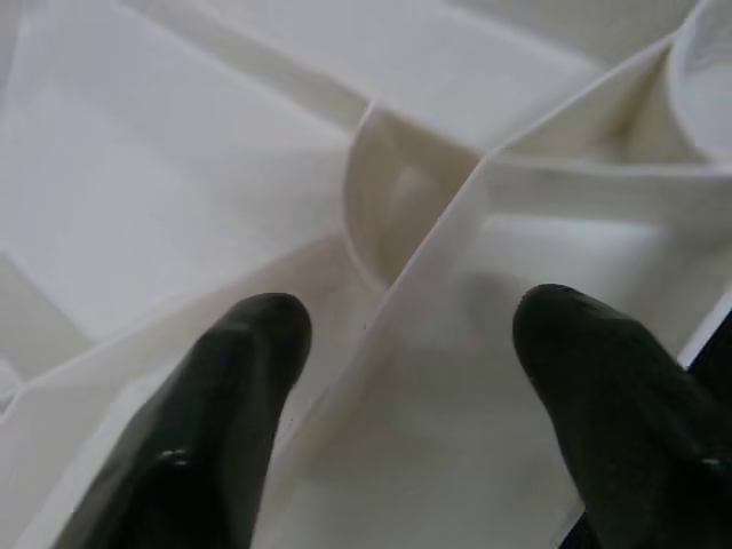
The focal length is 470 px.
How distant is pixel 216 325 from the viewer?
0.079 meters

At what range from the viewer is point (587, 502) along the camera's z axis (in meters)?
0.090

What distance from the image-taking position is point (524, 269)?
124 millimetres

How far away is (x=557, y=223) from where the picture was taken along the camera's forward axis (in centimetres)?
12.4

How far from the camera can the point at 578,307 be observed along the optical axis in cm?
8.1

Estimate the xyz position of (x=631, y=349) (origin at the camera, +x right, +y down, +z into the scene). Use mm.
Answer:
(41, 11, 74)

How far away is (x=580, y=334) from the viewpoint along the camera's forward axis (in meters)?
0.075

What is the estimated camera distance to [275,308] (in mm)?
94

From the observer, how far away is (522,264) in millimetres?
124

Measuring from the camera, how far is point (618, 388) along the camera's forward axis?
6.5 centimetres
